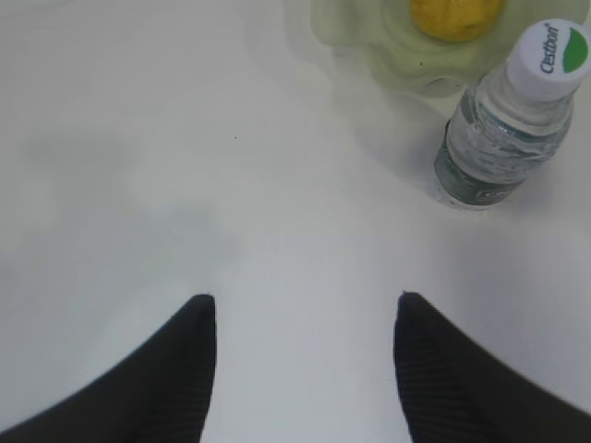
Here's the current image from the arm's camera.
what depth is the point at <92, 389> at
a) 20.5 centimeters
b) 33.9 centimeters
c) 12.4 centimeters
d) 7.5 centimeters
d

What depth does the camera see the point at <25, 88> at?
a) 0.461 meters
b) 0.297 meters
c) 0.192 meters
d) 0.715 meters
a

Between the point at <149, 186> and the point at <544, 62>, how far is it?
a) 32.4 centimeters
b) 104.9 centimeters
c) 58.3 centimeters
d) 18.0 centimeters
a

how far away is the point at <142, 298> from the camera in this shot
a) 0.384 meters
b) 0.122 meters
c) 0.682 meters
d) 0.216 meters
a

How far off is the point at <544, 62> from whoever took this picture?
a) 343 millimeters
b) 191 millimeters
b

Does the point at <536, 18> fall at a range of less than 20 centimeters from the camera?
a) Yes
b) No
b

